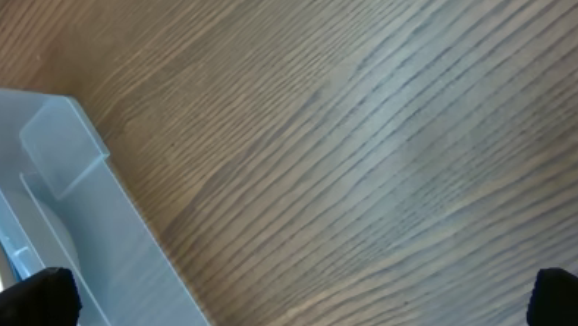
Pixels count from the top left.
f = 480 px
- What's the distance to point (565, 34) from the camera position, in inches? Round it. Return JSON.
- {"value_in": 11}
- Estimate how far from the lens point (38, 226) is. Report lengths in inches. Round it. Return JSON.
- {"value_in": 12}
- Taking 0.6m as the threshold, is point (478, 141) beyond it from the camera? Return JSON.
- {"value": false}
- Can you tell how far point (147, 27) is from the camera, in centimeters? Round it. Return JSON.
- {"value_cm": 38}
